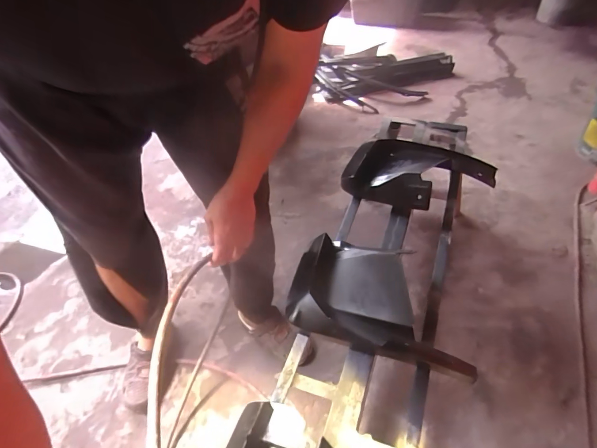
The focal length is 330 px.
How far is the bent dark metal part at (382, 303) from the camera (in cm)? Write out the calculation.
Opposite edges: (286, 305), (476, 369)
Actual span: about 42.2 cm
Span in the image = sqrt((476 - 286)^2 + (369 - 305)^2) = 200 px
Depth = focal length * actual span / span in the image = 330 * 42.2 / 200 = 69.6 cm
